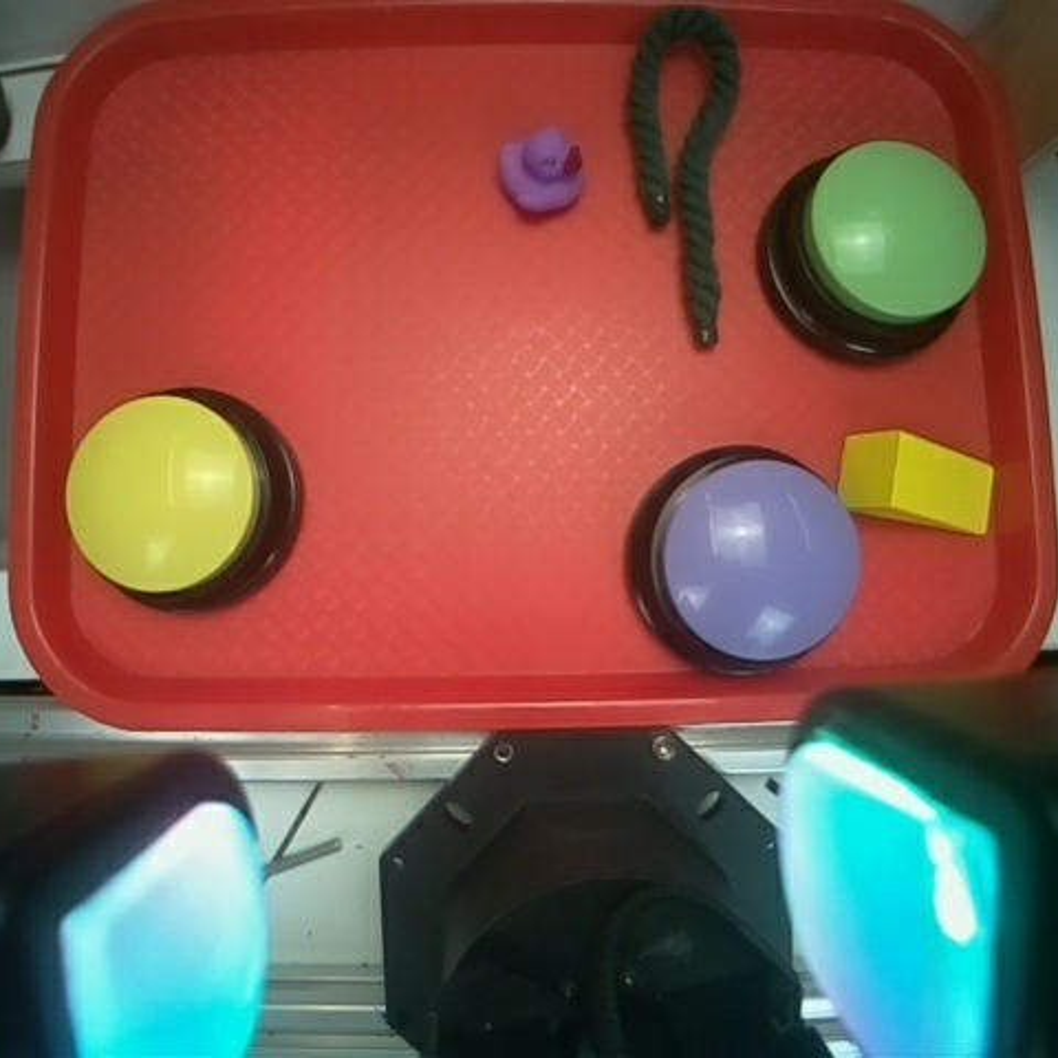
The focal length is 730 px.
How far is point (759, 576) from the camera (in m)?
0.25
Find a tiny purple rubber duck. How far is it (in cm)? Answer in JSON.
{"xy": [543, 166], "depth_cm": 28.7}
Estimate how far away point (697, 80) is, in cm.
30.4
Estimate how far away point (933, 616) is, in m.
0.29
